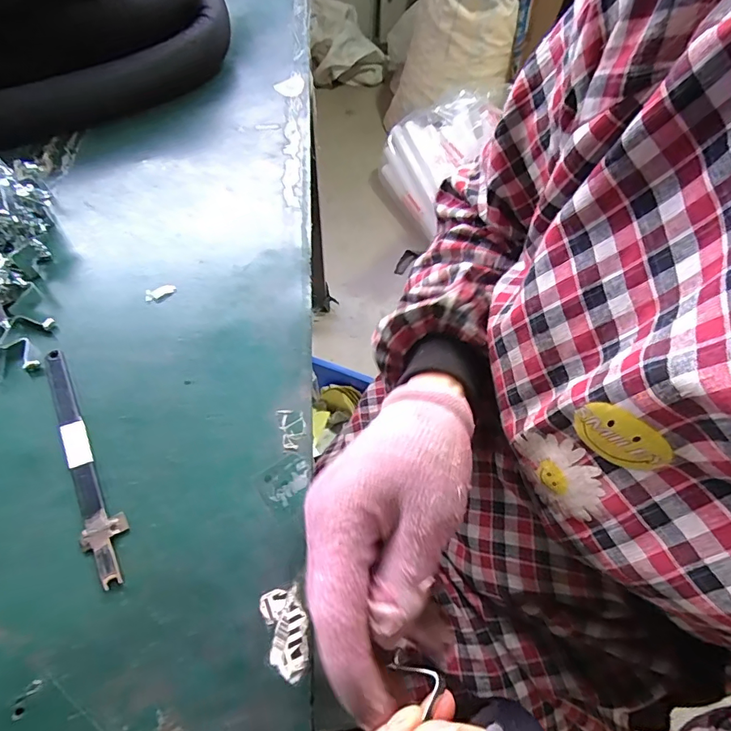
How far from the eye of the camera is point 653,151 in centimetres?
17.8

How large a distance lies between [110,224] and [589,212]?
393 mm

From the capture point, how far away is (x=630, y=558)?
0.201 meters

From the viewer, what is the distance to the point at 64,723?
21.0cm

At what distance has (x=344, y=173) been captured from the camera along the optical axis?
2105 mm

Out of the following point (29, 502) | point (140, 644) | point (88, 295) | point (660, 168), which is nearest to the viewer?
point (660, 168)

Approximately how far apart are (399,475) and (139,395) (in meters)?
0.204

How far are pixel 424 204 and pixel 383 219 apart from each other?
157 millimetres

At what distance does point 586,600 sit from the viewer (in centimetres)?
29.1

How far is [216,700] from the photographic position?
8.54 inches

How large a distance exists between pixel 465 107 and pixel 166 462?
143.8cm

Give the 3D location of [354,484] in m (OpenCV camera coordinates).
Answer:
(-0.005, 0.055, 0.203)

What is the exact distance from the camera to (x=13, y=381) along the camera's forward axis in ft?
1.014

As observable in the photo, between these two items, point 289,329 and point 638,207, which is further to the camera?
point 289,329

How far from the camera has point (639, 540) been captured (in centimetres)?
19.9

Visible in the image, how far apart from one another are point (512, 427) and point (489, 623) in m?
0.176

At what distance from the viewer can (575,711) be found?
31.5 cm

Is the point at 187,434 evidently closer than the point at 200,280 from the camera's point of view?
Yes

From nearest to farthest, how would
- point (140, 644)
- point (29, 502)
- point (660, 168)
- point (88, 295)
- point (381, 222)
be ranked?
1. point (660, 168)
2. point (140, 644)
3. point (29, 502)
4. point (88, 295)
5. point (381, 222)

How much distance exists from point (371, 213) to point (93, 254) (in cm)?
123.9

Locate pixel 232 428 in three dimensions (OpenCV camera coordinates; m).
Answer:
(-0.089, 0.042, 0.297)

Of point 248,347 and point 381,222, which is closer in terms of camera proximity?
point 248,347

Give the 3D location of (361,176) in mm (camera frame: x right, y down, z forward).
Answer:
(-21, -915, 2141)
